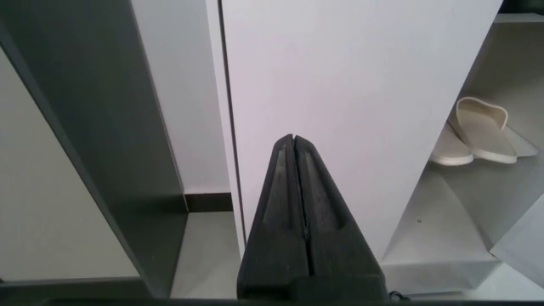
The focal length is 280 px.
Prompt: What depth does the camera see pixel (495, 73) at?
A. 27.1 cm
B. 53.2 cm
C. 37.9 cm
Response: B

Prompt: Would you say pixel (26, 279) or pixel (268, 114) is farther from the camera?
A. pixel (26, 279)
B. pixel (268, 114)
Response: A

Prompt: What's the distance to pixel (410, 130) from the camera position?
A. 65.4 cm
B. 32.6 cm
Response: B

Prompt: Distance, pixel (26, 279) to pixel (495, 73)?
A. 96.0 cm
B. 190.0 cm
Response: A

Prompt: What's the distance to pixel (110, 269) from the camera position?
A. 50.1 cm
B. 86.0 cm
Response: A

